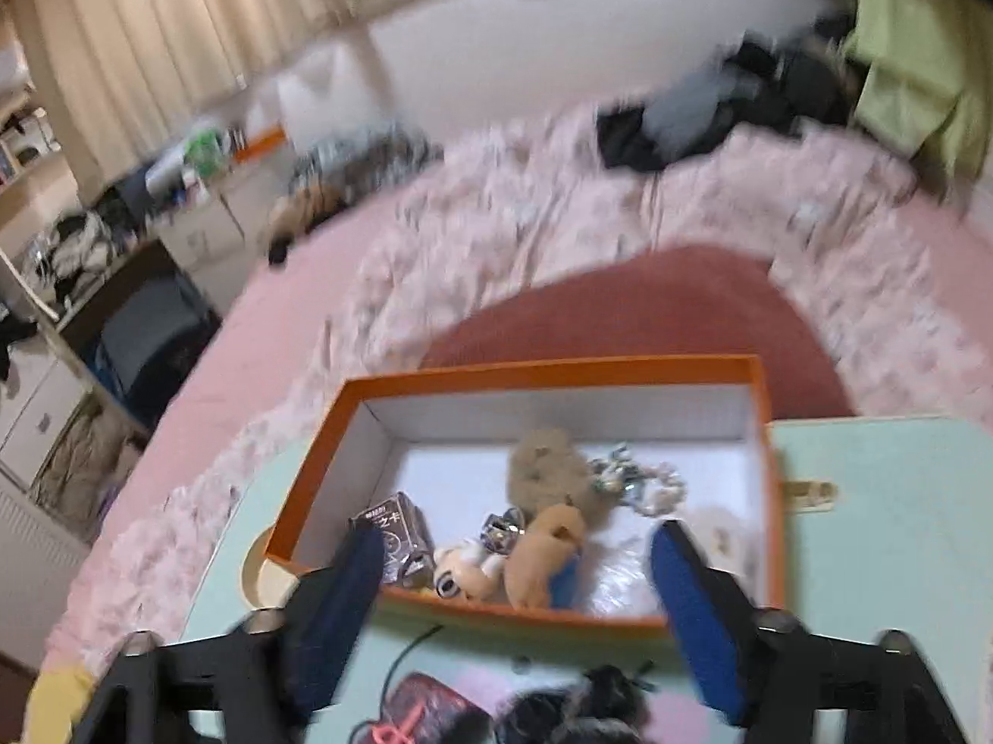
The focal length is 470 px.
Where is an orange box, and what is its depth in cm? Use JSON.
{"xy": [434, 435], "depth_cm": 29.9}
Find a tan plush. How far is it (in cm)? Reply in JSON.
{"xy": [556, 534], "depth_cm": 19.7}
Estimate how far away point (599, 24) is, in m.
0.919
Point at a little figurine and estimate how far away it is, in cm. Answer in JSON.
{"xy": [468, 571], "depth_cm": 21.9}
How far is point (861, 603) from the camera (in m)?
0.164
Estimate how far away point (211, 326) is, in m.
1.435
